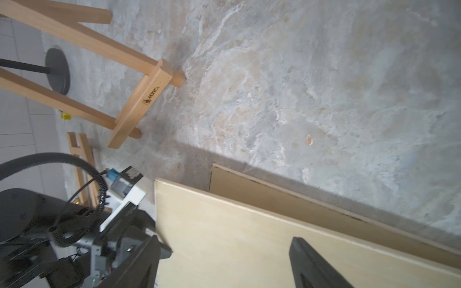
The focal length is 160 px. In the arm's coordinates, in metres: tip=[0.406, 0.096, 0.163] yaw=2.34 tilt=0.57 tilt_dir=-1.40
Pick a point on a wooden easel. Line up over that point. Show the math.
Wooden easel: at (55, 17)
Going straight down, the gripper lands at: (275, 175)
Offset right in the picture ≈ -0.209 m
Offset up in the picture ≈ 0.169 m
Picture right, in the arm's axes = (cos(yaw), sin(yaw)) = (cos(2.34), sin(2.34)) = (-0.696, 0.718)
Picture up, in the arm's axes = (-sin(yaw), cos(yaw)) = (-0.718, -0.696)
Move = offset right × picture right + offset up × picture up = -0.209 × (-0.696, 0.718) + 0.169 × (-0.718, -0.696) = (0.024, -0.268) m
Target = tip + move = (0.406, 0.096) + (0.024, -0.268) = (0.430, -0.172) m
Distance to move = √(0.024² + (-0.268)²) = 0.269 m
Already lined up (within 0.02 m)? 0.269 ≥ 0.02, so no
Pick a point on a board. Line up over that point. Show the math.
Board: at (228, 239)
Going straight down, the gripper lands at: (275, 175)
Offset right in the picture ≈ -0.054 m
Offset up in the picture ≈ -0.086 m
Picture right, in the arm's axes = (cos(yaw), sin(yaw)) = (cos(2.34), sin(2.34)) = (-0.696, 0.718)
Picture up, in the arm's axes = (-sin(yaw), cos(yaw)) = (-0.718, -0.696)
Move = offset right × picture right + offset up × picture up = -0.054 × (-0.696, 0.718) + (-0.086) × (-0.718, -0.696) = (0.099, 0.021) m
Target = tip + move = (0.406, 0.096) + (0.099, 0.021) = (0.505, 0.117) m
Distance to move = √(0.099² + 0.021²) = 0.101 m
Already lined up (within 0.02 m)? 0.101 ≥ 0.02, so no
